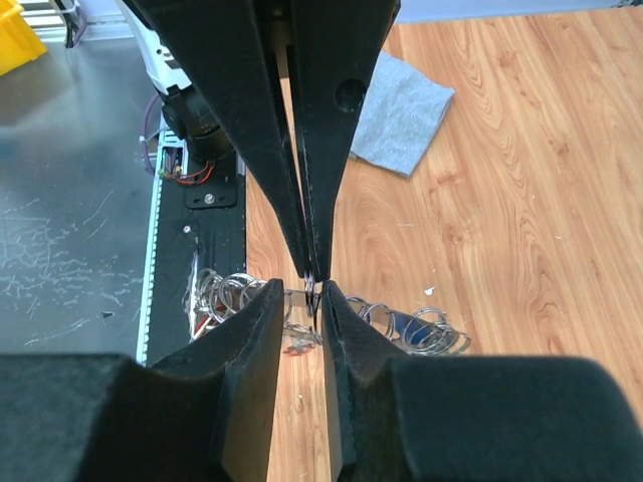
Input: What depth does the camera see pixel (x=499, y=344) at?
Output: 45.7 centimeters
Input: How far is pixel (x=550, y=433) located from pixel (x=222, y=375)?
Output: 4.7 centimeters
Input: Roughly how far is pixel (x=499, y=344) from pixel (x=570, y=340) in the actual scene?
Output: 8.4 centimeters
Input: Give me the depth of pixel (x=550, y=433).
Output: 3.0 centimeters
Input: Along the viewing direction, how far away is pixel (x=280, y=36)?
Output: 8.5 centimeters
